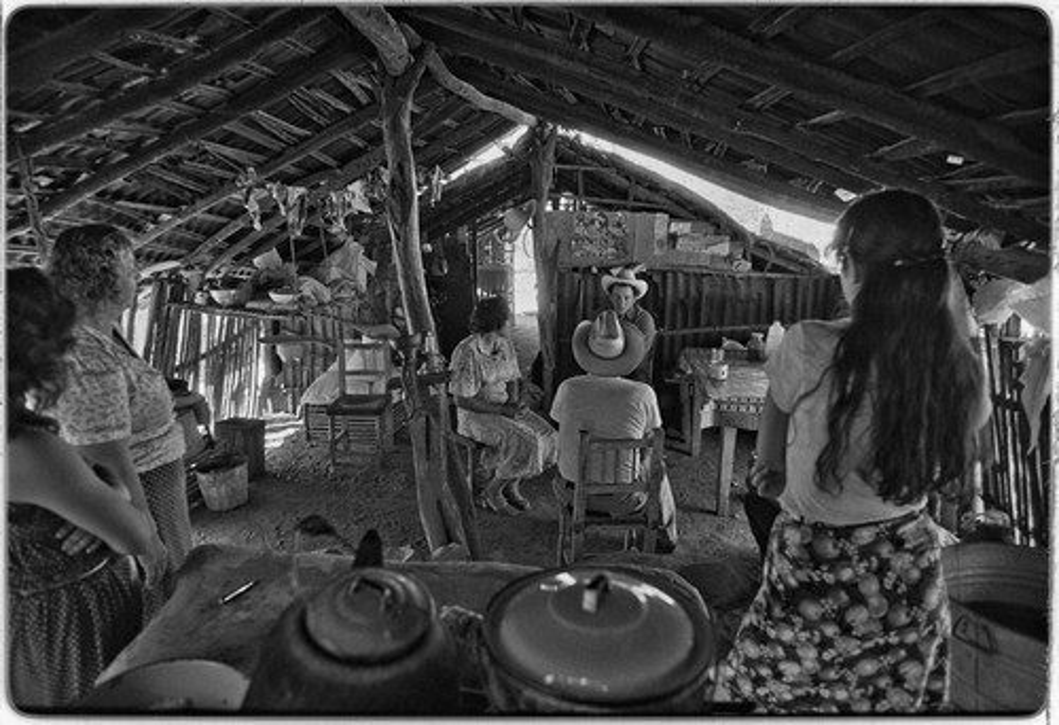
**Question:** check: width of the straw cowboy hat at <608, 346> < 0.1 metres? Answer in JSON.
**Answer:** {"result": false}

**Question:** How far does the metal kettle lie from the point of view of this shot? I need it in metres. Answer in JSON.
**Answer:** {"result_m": 0.92}

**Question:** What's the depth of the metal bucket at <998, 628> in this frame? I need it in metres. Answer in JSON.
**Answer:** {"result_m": 1.27}

